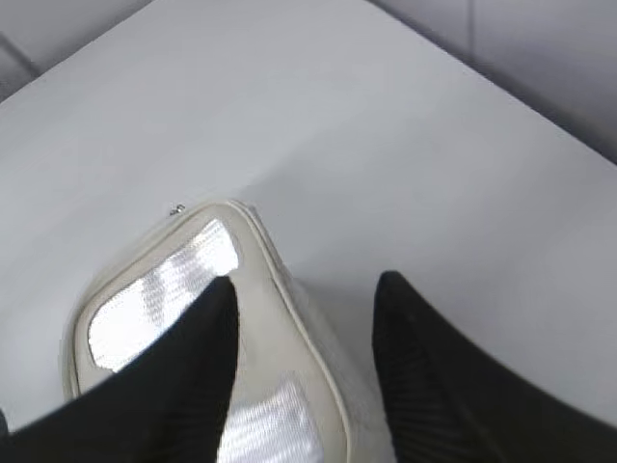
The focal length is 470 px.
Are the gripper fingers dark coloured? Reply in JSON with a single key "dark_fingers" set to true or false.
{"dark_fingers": true}
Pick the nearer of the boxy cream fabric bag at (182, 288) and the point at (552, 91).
boxy cream fabric bag at (182, 288)
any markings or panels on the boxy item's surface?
It has shiny, whitish rectangular patches with rounded corners set into the cream surface.
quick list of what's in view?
cream boxy item, two dark gripper fingers, pale tabletop
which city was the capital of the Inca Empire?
Cusco
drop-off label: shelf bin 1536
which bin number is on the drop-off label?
bin 1536
